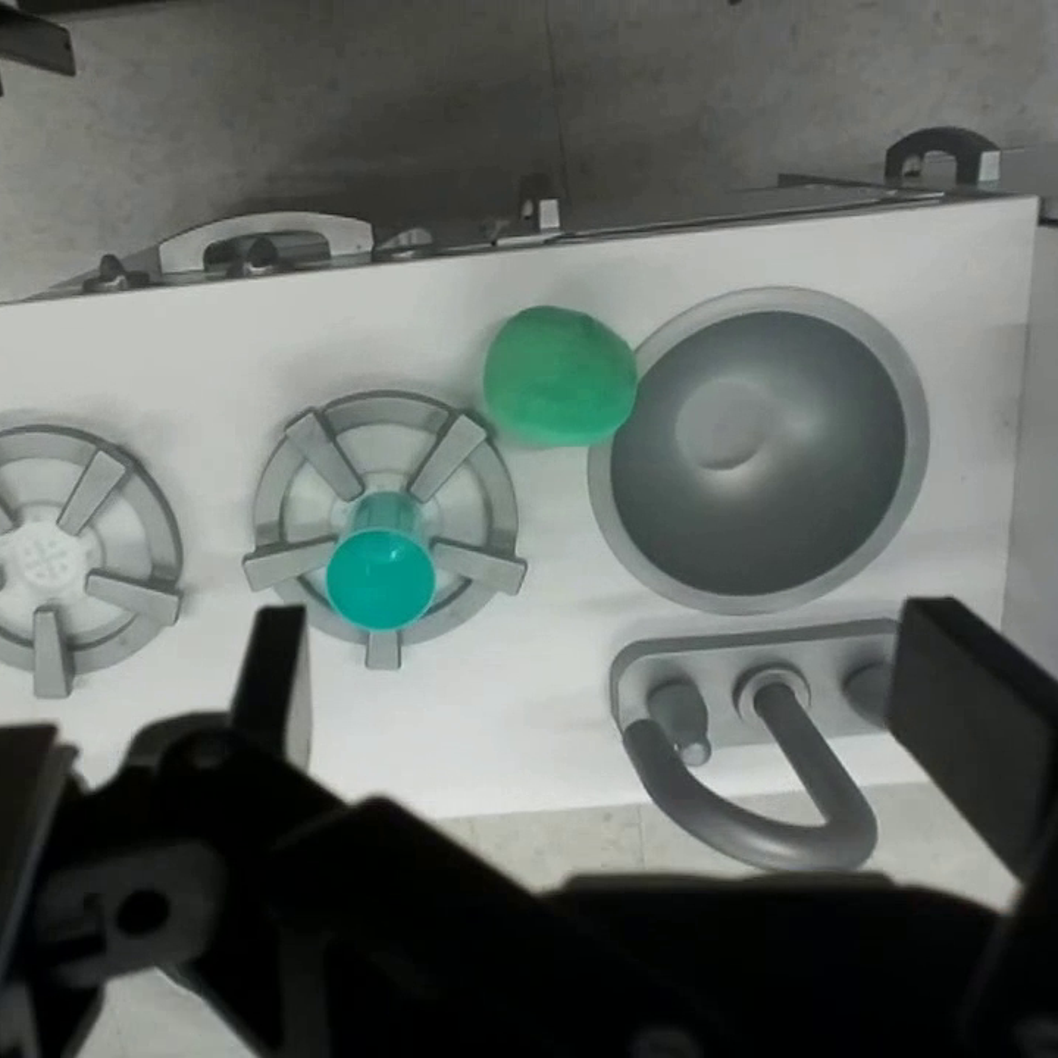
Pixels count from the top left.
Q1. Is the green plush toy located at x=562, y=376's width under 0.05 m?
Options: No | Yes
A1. No

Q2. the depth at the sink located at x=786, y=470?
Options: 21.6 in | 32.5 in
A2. 21.6 in

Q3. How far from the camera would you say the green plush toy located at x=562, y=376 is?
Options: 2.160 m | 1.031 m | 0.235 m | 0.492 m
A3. 0.492 m

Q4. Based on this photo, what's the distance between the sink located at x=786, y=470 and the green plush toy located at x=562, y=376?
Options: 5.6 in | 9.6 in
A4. 5.6 in

